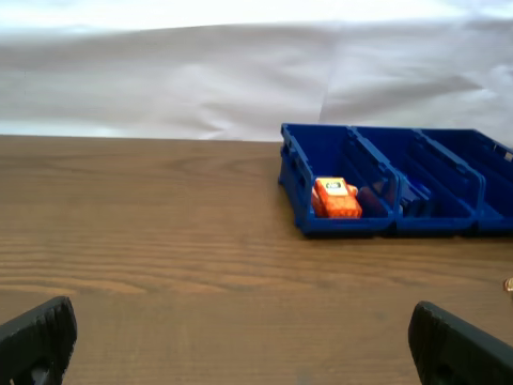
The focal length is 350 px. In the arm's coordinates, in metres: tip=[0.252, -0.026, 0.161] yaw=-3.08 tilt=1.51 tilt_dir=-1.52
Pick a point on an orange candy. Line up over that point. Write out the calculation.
Orange candy: pixel (336, 198)
Going straight down, the gripper lands: below the image
Offset right in the image ≈ 0.106 m
Offset up in the image ≈ 0.277 m
Image right, in the arm's axes = (cos(yaw), sin(yaw)) = (cos(-3.08), sin(-3.08)) = (-0.998, -0.062)
Image up, in the arm's axes = (-sin(yaw), cos(yaw)) = (0.062, -0.998)
Move = offset right × image right + offset up × image up = 0.106 × (-0.998, -0.062) + 0.277 × (0.062, -0.998) = (-0.089, -0.283) m
Target = tip + move = (0.252, -0.026) + (-0.089, -0.283) = (0.163, -0.309) m
Distance to move = √((-0.089)² + (-0.283)²) = 0.297 m
Lined up to begin with (within 0.02 m)? 0.297 ≥ 0.02, so no
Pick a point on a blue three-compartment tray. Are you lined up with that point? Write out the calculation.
Blue three-compartment tray: pixel (298, 191)
Going straight down, the gripper lands: below the image
Offset right in the image ≈ 0.066 m
Offset up in the image ≈ 0.289 m
Image right, in the arm's axes = (cos(yaw), sin(yaw)) = (cos(-3.08), sin(-3.08)) = (-0.998, -0.062)
Image up, in the arm's axes = (-sin(yaw), cos(yaw)) = (0.062, -0.998)
Move = offset right × image right + offset up × image up = 0.066 × (-0.998, -0.062) + 0.289 × (0.062, -0.998) = (-0.048, -0.293) m
Target = tip + move = (0.252, -0.026) + (-0.048, -0.293) = (0.204, -0.319) m
Distance to move = √((-0.048)² + (-0.293)²) = 0.297 m
Lined up (within 0.02 m)? 0.297 ≥ 0.02, so no
